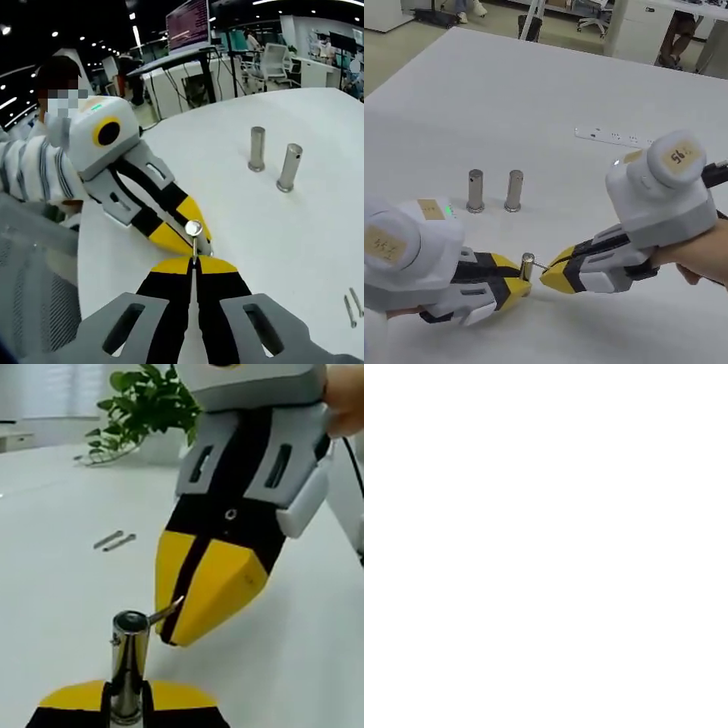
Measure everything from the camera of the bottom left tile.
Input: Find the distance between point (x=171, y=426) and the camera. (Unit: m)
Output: 0.811 metres
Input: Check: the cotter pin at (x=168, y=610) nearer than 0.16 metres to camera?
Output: yes
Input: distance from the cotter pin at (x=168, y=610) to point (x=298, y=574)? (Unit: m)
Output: 0.239 metres
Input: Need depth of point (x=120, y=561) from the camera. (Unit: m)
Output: 0.264 metres
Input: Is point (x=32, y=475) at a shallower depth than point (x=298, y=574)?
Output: no
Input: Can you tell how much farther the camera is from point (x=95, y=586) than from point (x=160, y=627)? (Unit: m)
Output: 0.103 metres
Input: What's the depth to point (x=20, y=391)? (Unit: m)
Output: 3.247 metres
